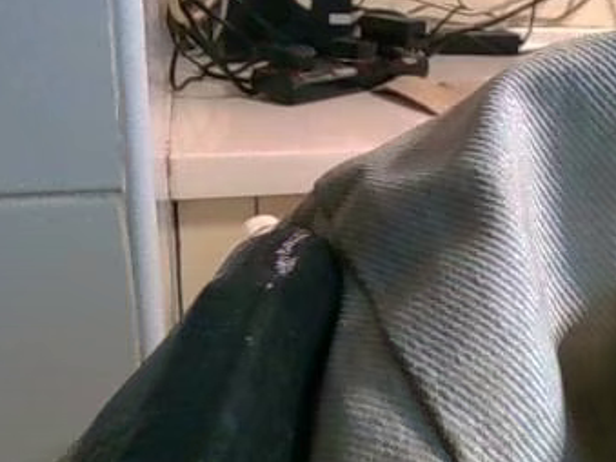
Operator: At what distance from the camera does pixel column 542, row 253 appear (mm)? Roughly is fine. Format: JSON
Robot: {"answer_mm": 84}
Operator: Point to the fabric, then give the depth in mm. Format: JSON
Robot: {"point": [562, 304], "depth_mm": 85}
